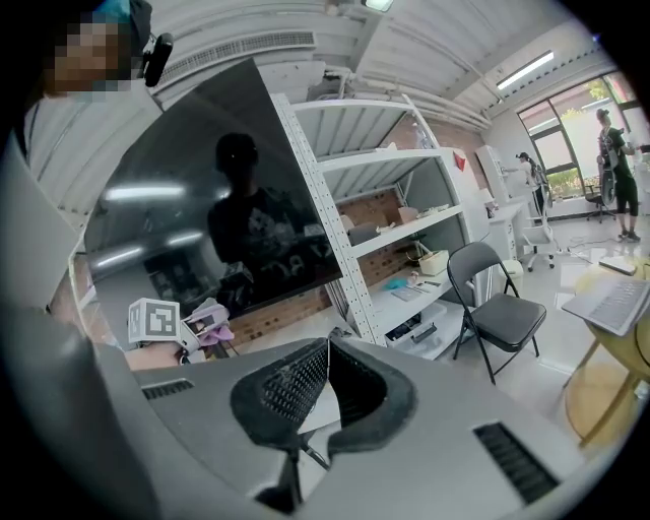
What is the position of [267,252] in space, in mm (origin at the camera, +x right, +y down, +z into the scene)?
(-130, -19, 314)

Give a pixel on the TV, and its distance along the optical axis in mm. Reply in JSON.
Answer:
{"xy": [204, 204], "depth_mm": 285}

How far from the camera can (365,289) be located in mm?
720

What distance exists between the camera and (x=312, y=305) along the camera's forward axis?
4.465 ft

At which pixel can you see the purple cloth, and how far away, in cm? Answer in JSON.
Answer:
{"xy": [224, 332], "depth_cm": 28.4}

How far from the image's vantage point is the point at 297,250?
12.53 inches

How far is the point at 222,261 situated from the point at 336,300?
1.132 m

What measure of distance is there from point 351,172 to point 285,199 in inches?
28.36

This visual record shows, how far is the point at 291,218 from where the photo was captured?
1.010 feet

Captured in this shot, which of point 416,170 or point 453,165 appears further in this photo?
point 416,170

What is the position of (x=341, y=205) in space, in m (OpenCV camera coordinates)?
(0.127, -0.520, 1.378)

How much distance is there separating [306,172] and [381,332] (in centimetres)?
87.8

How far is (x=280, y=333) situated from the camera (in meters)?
1.142

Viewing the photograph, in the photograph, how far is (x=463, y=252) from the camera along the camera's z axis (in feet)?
2.544

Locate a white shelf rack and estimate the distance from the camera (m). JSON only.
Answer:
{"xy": [386, 204], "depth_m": 1.481}

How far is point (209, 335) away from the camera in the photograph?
0.260 meters

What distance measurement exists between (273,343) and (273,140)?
3.843ft

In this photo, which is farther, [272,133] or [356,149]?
[356,149]

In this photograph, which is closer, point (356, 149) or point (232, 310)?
point (232, 310)

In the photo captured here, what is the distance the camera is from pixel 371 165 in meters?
0.820
